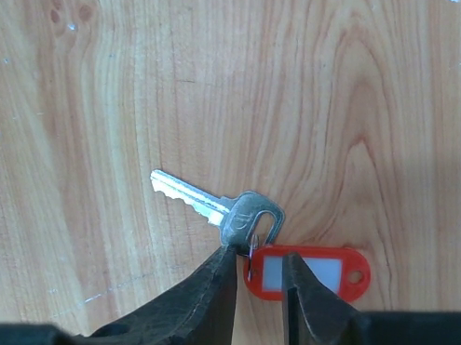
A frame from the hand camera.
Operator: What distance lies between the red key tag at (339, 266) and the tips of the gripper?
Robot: approx. 3.1 cm
